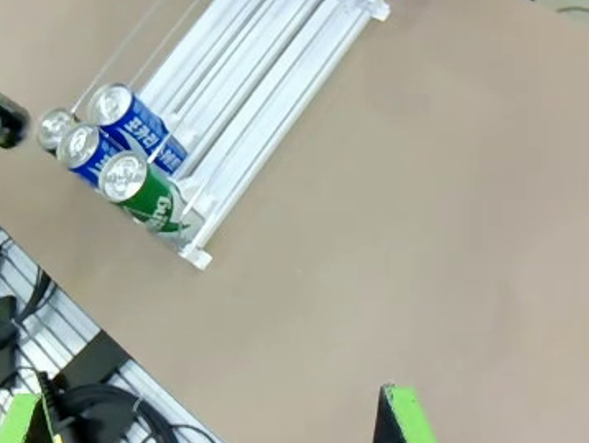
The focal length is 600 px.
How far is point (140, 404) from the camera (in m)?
0.768
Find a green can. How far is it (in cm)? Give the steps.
Location: (132, 183)
Edges: (135, 217), (167, 177)
Size in the image = √((167 - 135)² + (217 - 177)²) = 51 px
Actual size ≈ 4.9 cm
Distance = focal length × actual size / size in the image = 600 × 4.9 / 51 = 57.6 cm
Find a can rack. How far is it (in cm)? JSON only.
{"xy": [237, 66], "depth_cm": 72.4}
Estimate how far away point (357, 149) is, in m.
0.630
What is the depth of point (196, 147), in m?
0.701
